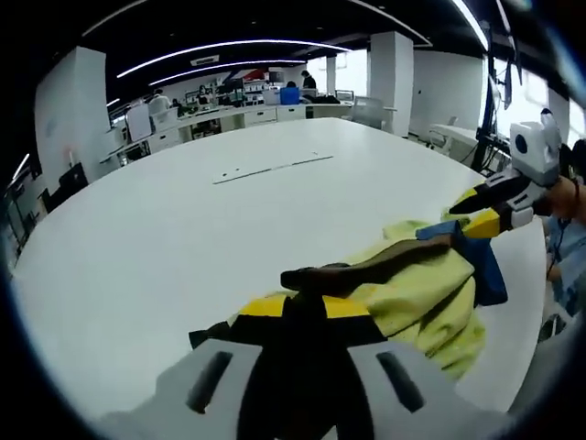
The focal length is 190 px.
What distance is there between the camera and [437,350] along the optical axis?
9.4 cm

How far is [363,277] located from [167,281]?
210 millimetres

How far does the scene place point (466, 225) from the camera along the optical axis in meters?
0.19

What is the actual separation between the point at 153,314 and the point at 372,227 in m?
0.29

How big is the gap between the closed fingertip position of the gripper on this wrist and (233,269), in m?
0.10

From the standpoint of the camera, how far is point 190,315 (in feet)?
0.48

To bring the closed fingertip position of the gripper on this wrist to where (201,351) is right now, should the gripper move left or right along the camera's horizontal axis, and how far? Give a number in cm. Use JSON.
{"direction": "left", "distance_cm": 3.6}

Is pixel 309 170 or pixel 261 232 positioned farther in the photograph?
pixel 309 170

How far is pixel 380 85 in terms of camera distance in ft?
11.34

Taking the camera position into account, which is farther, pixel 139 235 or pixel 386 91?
pixel 386 91

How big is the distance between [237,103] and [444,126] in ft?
15.92

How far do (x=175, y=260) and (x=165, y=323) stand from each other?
0.289 ft

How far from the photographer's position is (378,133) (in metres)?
0.73

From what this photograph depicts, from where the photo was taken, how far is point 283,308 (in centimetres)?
9.4

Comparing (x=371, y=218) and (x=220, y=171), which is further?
(x=220, y=171)

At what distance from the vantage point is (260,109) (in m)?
2.00

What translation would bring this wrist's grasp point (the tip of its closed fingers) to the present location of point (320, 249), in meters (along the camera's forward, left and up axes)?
(0.095, -0.024, 0.012)

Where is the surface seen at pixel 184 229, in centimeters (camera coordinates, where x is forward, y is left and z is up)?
(25.3, 17.7, -2.0)

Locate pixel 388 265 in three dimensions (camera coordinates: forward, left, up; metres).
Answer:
(0.136, -0.067, -0.038)

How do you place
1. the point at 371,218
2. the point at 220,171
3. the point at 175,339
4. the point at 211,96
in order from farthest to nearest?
the point at 211,96 > the point at 220,171 > the point at 371,218 > the point at 175,339

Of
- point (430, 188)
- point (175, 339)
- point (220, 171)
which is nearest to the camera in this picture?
point (175, 339)

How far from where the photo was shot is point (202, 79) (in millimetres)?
4330

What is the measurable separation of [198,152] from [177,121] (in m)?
1.79

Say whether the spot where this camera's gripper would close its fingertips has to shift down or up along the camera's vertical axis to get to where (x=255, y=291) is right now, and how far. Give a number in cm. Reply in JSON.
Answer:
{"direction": "down", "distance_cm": 2.3}

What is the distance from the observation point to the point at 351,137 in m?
0.65

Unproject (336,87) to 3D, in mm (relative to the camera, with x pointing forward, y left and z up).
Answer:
(4950, -1075, 3962)

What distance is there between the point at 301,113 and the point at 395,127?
2.65 metres
